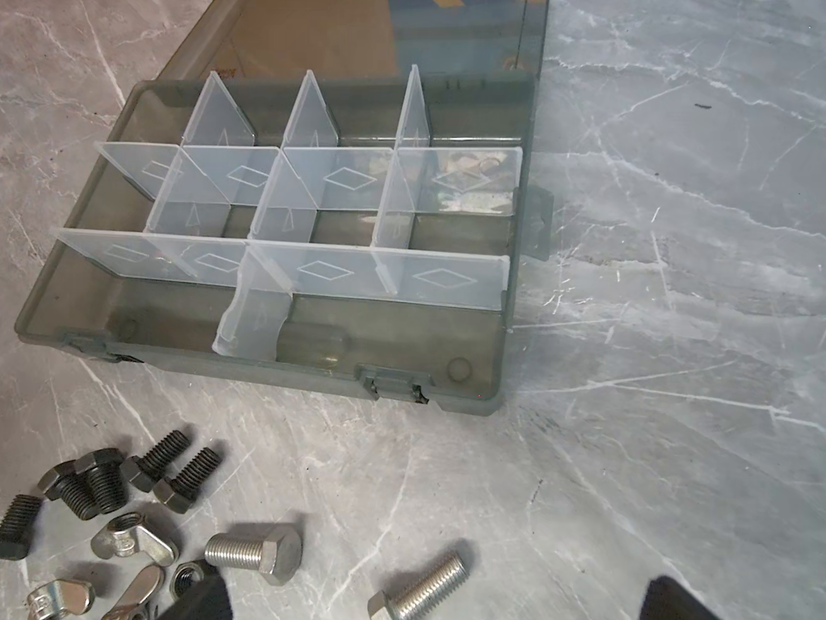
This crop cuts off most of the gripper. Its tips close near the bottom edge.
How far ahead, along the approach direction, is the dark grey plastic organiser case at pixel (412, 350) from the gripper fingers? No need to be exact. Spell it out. eighteen centimetres
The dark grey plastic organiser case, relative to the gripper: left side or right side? left
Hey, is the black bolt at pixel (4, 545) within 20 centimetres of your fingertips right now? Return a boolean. false
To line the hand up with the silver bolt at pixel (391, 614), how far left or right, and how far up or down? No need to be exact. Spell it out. left two centimetres, down ten centimetres
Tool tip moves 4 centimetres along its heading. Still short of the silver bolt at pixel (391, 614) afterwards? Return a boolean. true
